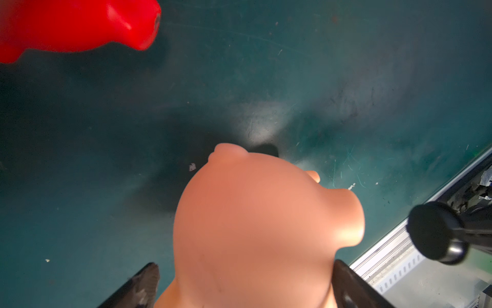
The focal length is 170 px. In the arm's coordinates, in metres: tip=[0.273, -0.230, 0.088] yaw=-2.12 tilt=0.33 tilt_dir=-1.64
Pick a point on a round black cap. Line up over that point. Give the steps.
Round black cap: at (435, 231)
Spot straight below the gripper: (221, 191)
Gap right in the picture ≈ 0.124 m
Gap up in the picture ≈ 0.001 m
Picture right, in the arm's axes = (cos(yaw), sin(yaw)) = (cos(-2.12), sin(-2.12)) = (-0.522, -0.853)
Picture up, in the arm's axes = (-sin(yaw), cos(yaw)) = (0.853, -0.522)
Move = gap right × picture right + gap up × picture up = 0.124 × (-0.522, -0.853) + 0.001 × (0.853, -0.522) = (-0.064, -0.106) m
Target = tip + move = (0.273, -0.230) + (-0.064, -0.106) = (0.209, -0.336) m
Length of the move = √((-0.064)² + (-0.106)²) = 0.124 m
Lined up to begin with (within 0.02 m)? 0.124 ≥ 0.02, so no
